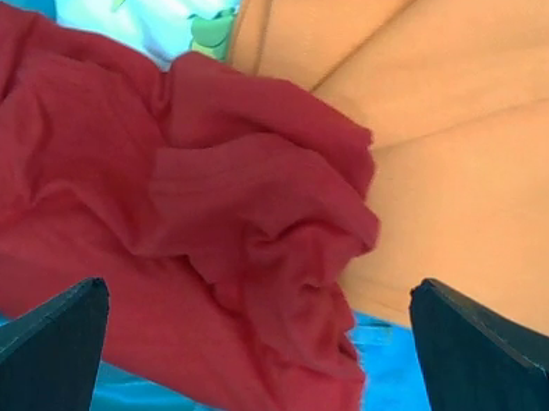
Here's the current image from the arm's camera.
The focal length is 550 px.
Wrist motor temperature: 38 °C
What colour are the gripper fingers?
Dark grey or black
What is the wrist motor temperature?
The wrist motor temperature is 38 °C.
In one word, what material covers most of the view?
Fabric
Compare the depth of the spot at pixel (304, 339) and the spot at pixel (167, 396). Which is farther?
The spot at pixel (167, 396)
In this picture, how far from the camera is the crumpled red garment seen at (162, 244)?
~269 millimeters
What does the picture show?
A crumpled red cloth lies beside an orange cloth, with blue material around them and two dark gripper fingers at the bottom.
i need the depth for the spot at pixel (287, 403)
~283 millimeters
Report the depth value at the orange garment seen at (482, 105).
~271 millimeters
